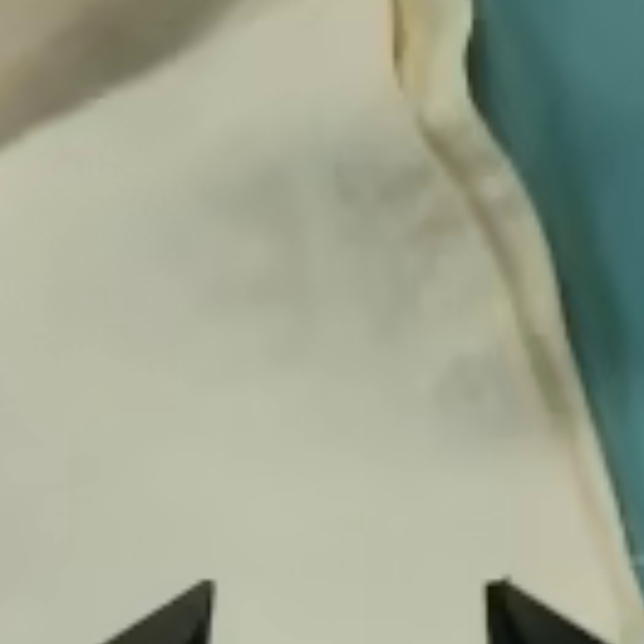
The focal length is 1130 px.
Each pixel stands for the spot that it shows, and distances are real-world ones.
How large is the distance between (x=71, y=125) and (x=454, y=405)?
0.110m

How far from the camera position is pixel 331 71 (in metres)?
0.221

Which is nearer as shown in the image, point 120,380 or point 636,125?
point 636,125

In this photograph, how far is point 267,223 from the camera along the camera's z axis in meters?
0.238

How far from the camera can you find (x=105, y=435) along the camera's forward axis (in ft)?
0.918

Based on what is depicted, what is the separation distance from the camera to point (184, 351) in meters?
0.260

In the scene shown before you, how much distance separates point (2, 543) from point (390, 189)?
0.162 meters

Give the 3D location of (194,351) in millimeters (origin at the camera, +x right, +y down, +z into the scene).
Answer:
(-29, 7, 258)

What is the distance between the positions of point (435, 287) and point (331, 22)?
54mm

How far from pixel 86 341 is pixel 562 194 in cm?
12.8

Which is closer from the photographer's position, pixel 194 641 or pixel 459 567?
pixel 194 641

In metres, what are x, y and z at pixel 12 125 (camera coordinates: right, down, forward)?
(-0.073, -0.046, 0.271)

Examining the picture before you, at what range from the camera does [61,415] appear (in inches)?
11.30

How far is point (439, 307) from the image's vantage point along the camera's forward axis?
22.0 centimetres

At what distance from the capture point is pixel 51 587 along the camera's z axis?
304 mm

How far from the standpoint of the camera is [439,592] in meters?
0.236

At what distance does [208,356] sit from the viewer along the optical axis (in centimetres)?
25.6

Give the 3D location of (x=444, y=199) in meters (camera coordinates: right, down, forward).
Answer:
(0.023, -0.023, 0.214)

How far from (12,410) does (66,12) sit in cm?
10.3

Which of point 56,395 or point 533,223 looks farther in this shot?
point 56,395

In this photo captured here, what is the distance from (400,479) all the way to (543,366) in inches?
1.67
